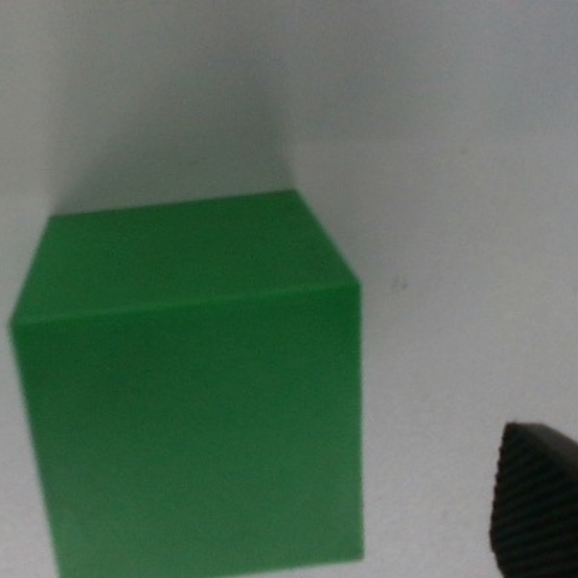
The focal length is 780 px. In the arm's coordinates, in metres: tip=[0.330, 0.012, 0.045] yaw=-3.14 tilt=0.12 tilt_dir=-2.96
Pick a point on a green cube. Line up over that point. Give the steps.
Green cube: at (193, 394)
Where the gripper would land: (244, 523)
Gap right in the image ≈ -0.008 m
Gap up in the image ≈ 0.025 m
Image right, in the arm's axes = (cos(yaw), sin(yaw)) = (cos(-3.14), sin(-3.14)) = (-1.000, -0.002)
Image up, in the arm's axes = (-sin(yaw), cos(yaw)) = (0.002, -1.000)
Move = gap right × image right + gap up × image up = -0.008 × (-1.000, -0.002) + 0.025 × (0.002, -1.000) = (0.008, -0.025) m
Goal = tip + move = (0.330, 0.012) + (0.008, -0.025) = (0.338, -0.013) m
Length of the move = √(0.008² + (-0.025)²) = 0.026 m
Already lined up (within 0.02 m)? 0.026 ≥ 0.02, so no
